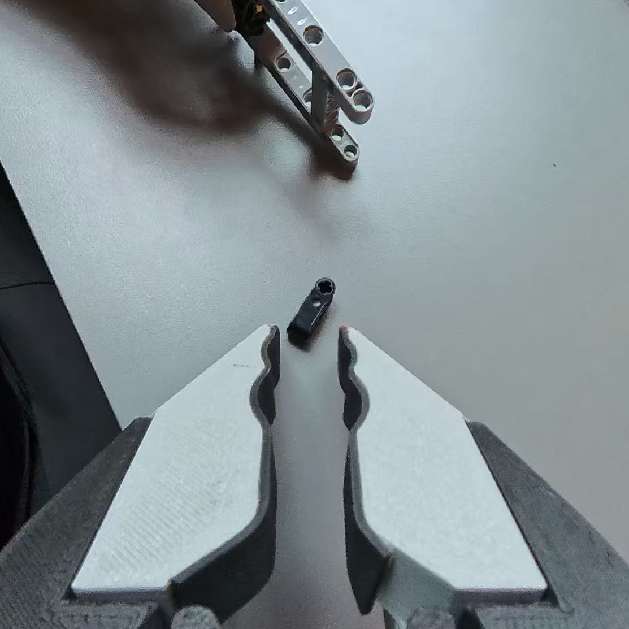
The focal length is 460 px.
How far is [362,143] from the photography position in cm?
19.2

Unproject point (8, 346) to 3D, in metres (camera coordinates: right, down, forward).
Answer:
(-0.166, 0.020, 0.246)

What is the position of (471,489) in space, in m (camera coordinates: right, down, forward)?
(0.027, 0.031, 0.076)

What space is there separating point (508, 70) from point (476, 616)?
21.9 centimetres

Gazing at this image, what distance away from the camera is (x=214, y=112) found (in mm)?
190

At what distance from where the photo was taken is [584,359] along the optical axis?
0.558 feet

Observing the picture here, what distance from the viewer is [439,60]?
0.210 metres

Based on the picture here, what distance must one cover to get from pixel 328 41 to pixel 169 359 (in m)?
0.111

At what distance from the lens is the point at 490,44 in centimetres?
21.6

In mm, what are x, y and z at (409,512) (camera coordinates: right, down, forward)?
(16, 33, 71)

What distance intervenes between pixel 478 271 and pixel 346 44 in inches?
4.36

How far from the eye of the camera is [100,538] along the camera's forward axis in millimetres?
66

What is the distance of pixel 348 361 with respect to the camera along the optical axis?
0.122 meters

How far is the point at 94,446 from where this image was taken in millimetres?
232

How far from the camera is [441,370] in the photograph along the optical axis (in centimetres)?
16.3
